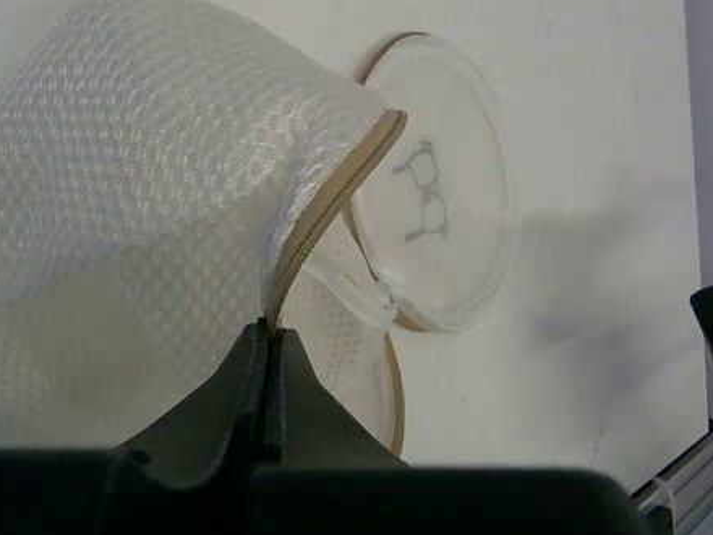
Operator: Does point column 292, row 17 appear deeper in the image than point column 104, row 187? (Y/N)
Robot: Y
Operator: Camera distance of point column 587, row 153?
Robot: 49.7cm
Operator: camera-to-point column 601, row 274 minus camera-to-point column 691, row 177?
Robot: -13.4cm
